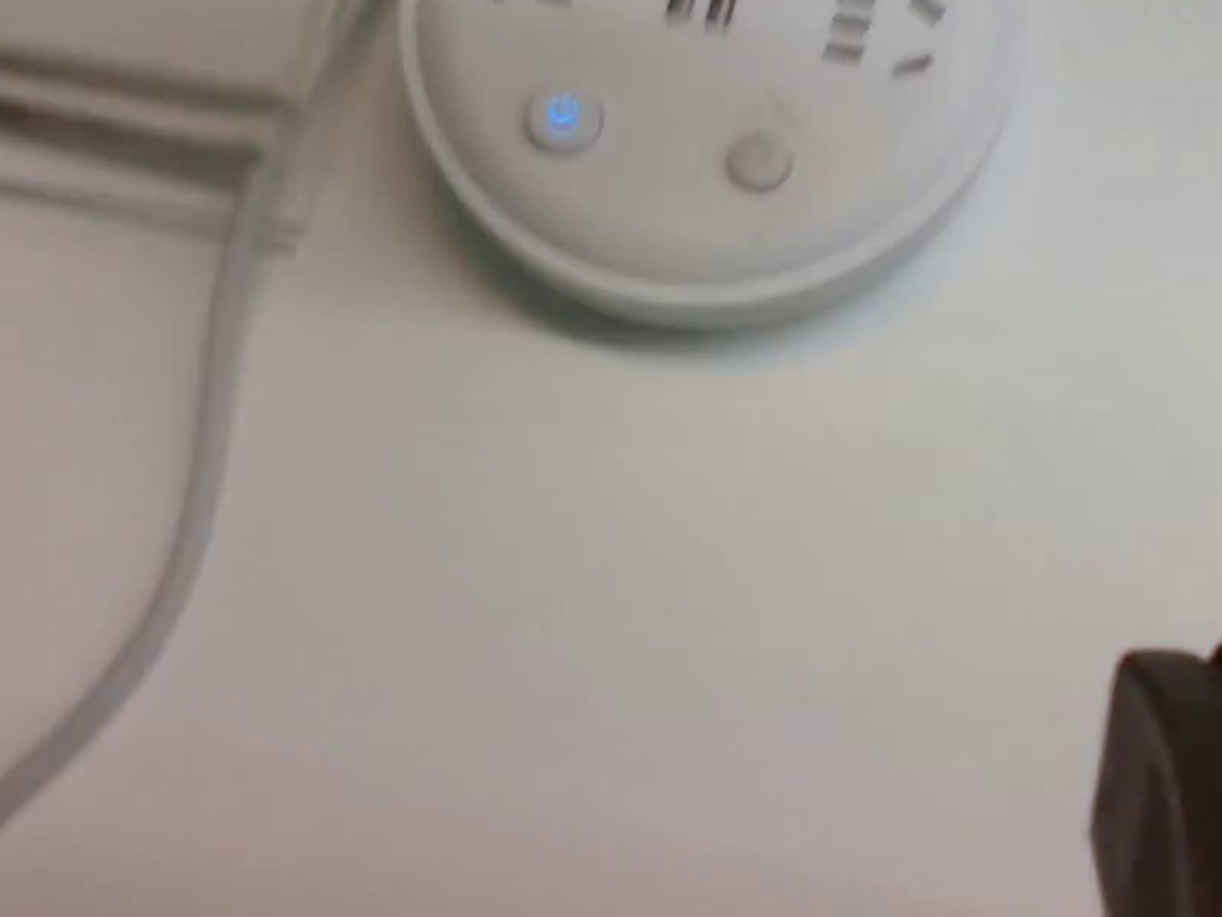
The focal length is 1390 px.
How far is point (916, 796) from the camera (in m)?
0.29
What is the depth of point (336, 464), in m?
0.32
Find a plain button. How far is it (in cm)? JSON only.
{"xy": [563, 113], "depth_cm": 29.1}
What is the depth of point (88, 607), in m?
0.32
